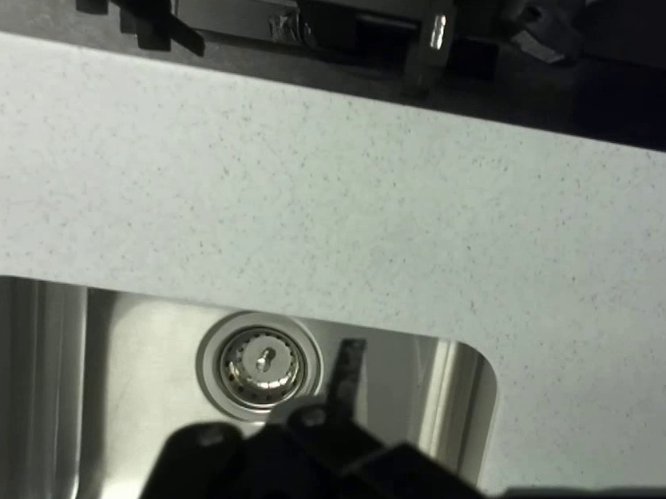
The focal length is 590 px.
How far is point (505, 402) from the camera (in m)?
0.427
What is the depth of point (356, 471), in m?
0.092
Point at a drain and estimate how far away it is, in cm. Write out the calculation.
Pixel: (259, 361)
Endpoints: (203, 390), (309, 335)
Apparent span = √((309 − 203)² + (390 − 335)²) = 119 px
Physical span ≈ 11.9 cm
Distance from the camera = focal length × physical span / apparent span = 590 × 11.9 / 119 = 59.0 cm
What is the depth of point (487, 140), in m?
0.383
